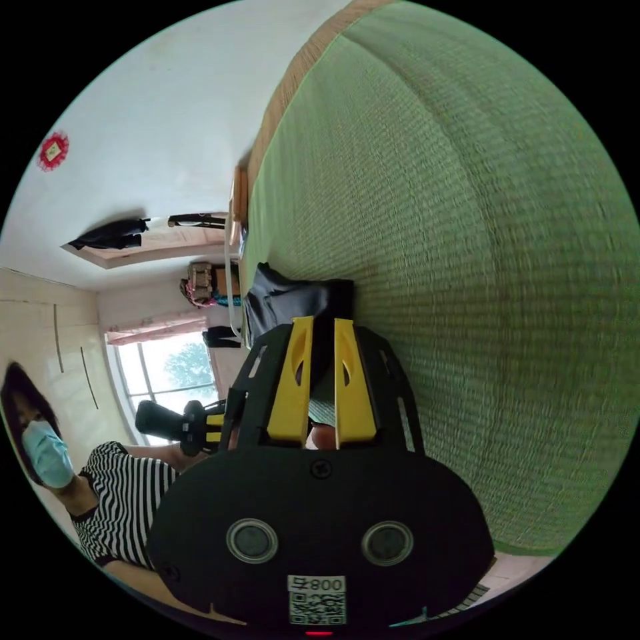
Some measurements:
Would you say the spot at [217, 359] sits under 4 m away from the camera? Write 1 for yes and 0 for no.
1
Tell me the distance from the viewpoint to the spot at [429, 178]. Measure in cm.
around 8.7 cm
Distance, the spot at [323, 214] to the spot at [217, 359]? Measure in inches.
around 127.6 in
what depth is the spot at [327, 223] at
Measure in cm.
around 20.0 cm
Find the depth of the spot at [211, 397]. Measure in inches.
around 117.4 in
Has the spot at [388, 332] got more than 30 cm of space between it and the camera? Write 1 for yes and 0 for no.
0
